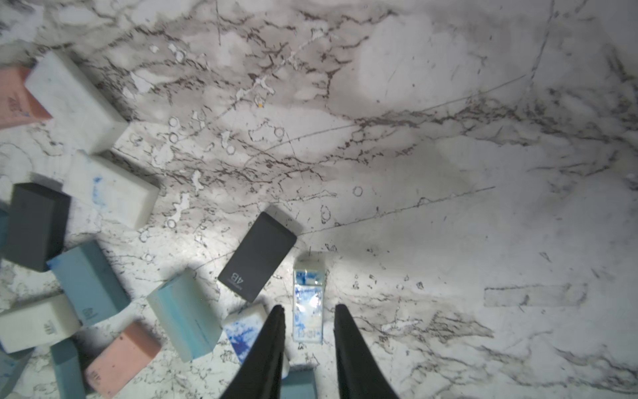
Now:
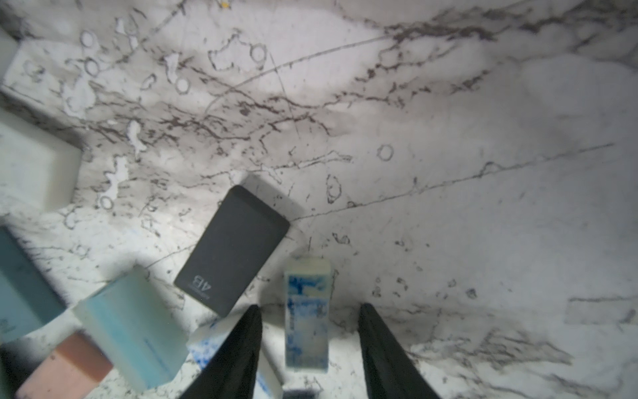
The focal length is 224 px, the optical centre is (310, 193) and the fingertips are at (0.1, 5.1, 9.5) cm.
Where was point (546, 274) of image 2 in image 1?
[467, 271]
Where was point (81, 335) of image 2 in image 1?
[139, 323]
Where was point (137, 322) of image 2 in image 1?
[189, 307]
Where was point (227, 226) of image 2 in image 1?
[256, 240]
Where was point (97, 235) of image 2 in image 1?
[162, 246]
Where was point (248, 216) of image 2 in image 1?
[270, 232]
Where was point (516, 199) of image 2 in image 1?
[441, 220]
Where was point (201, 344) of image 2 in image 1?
[233, 324]
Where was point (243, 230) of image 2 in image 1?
[267, 241]
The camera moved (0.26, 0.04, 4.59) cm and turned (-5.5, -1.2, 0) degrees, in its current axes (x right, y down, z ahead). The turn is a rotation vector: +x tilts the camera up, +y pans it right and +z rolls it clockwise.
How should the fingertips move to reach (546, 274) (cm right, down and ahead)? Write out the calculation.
In image 1: (467, 271)
Lens distortion: small
Without the rotation = (467, 271) rotated by (5.5, 1.2, 0) degrees = (470, 249)
Shift in x = 470 − 546 = -76 px
Pixels from centre = 470 − 310 = 160 px
Depth = (focal length × move right − pixels from centre × move ahead) / shift = (224 × 0.26 − 160 × 4.59) / (-76) = (58.24 − 734.4) / (-76) = -676.16 / (-76) = 8.9 cm
Right of the camera ≈ 9.4 cm
Down from the camera ≈ 3.0 cm
Offset = (right, down, depth) − fingertips = (9.4, 3.0, 8.9) − (0.1, 5.1, 9.5) = (9.3, -2.1, -0.6) cm
Would the fingertips close on that exact spot? no
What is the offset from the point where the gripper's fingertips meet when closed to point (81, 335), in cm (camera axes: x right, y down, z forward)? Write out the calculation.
In image 1: (139, 323)
Lens distortion: small
Without the rotation = (139, 323) rotated by (5.5, 1.2, 0) degrees = (154, 294)
Shift in x = 154 − 81 = 73 px
Pixels from centre = 154 − 310 = -156 px
Depth = (focal length × move right − pixels from centre × move ahead) / shift = (224 × 0.26 − (-156) × 4.59) / 73 = (58.24 − (-716.04)) / 73 = 774.28 / 73 = 10.6 cm
Right of the camera ≈ -10.9 cm
Down from the camera ≈ 6.3 cm
Offset = (right, down, depth) − fingertips = (-10.9, 6.3, 10.6) − (0.1, 5.1, 9.5) = (-11.0, 1.2, 1.1) cm
Would the fingertips close on that exact spot? no
